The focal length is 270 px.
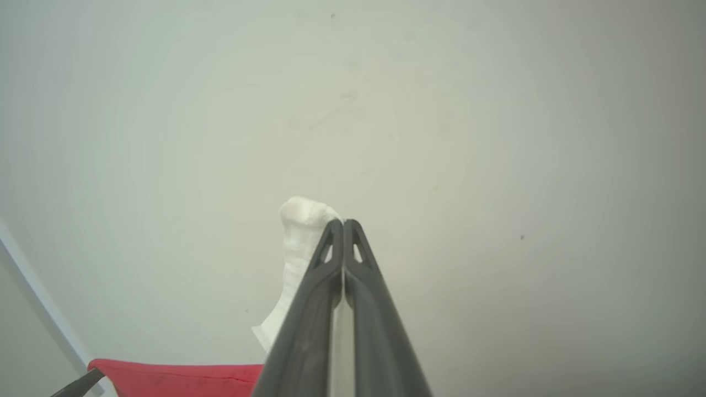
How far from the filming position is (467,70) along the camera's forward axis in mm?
269

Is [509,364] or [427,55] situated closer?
[427,55]

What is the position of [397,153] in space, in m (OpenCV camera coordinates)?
(0.050, -0.074, 0.307)

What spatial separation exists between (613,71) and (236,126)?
0.412 metres

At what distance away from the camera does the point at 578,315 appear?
0.323 meters

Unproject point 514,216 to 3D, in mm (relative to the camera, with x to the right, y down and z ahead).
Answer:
(178, -3, 299)

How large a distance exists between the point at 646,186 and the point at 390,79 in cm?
31.0

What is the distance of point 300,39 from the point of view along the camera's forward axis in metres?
0.300

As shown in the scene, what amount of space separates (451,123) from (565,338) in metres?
0.300

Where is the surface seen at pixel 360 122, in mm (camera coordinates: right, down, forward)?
(8, -110, 309)

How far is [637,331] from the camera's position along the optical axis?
1.103 ft

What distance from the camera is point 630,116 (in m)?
0.267

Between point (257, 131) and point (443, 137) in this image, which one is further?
point (257, 131)

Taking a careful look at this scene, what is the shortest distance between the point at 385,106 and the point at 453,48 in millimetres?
84

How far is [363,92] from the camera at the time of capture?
0.300 meters

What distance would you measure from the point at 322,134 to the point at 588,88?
27.4 cm

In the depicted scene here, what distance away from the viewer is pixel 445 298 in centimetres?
34.3

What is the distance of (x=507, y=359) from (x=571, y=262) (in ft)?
0.490

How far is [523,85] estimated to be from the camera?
26.2 centimetres

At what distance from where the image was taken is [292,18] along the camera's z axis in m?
0.296
